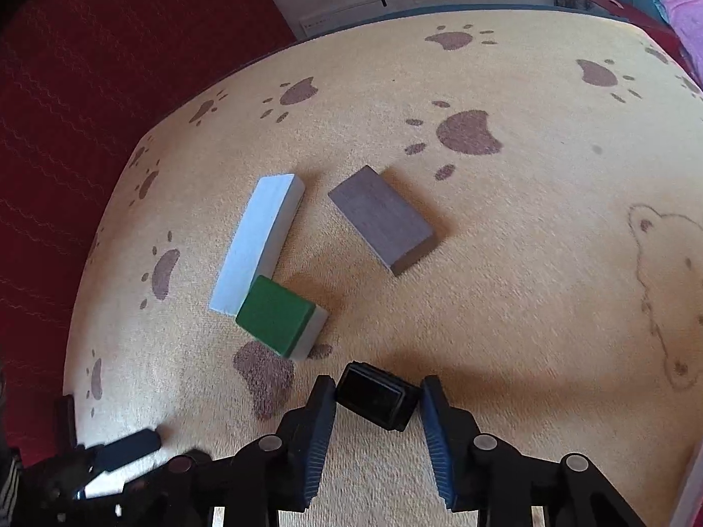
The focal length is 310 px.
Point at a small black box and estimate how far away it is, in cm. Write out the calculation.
Location: (377, 396)
Opposite edges: (340, 377), (412, 413)
Apparent size = sqrt((412 - 340)^2 + (413 - 377)^2) = 80 px
Actual size ≈ 3.1 cm
Distance from the camera = focal length * actual size / apparent size = 310 * 3.1 / 80 = 12.0 cm
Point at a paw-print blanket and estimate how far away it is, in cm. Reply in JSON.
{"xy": [530, 276], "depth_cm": 13.0}
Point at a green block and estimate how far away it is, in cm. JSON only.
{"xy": [280, 315], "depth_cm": 14.0}
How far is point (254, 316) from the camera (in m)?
0.145
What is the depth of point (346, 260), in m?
0.160
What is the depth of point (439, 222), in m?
0.151
